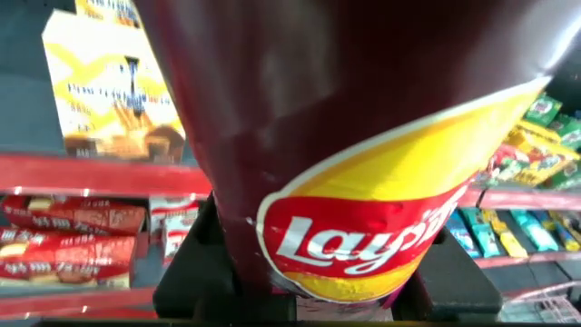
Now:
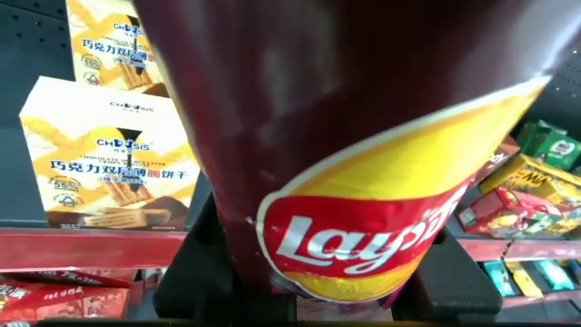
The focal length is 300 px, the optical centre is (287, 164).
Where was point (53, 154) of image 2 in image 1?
[69, 78]
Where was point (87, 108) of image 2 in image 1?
[96, 37]
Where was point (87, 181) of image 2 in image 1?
[98, 105]
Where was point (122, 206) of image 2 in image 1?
[127, 133]
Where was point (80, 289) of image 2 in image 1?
[92, 236]
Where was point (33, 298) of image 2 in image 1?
[51, 243]
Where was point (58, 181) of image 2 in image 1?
[74, 104]
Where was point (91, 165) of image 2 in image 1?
[100, 90]
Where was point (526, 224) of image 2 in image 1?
[497, 170]
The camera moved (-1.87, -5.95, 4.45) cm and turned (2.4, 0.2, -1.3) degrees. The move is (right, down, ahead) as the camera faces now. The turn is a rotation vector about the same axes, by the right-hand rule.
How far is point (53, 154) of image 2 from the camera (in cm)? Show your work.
In image 1: (69, 78)
Lens distortion: small
Corrected for the turn = (69, 78) rotated by (-2.4, -0.2, 1.3) degrees = (72, 86)
Shift in y = 86 - 154 = -68 px
Pixels from centre = 86 - 164 = -78 px
Depth = (focal length * move down - pixels from centre * move ahead) / shift = (300 * (-5.95) - (-78) * 4.45) / (-68) = (-1785 - (-347.1)) / (-68) = -1437.9 / (-68) = 21.1 cm
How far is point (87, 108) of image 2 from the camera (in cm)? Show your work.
In image 1: (96, 37)
Lens distortion: small
Corrected for the turn = (96, 37) rotated by (-2.4, -0.2, 1.3) degrees = (101, 47)
Shift in y = 47 - 108 = -61 px
Pixels from centre = 47 - 164 = -117 px
Depth = (focal length * move down - pixels from centre * move ahead) / shift = (300 * (-5.95) - (-117) * 4.45) / (-61) = (-1785 - (-520.65)) / (-61) = -1264.35 / (-61) = 20.7 cm
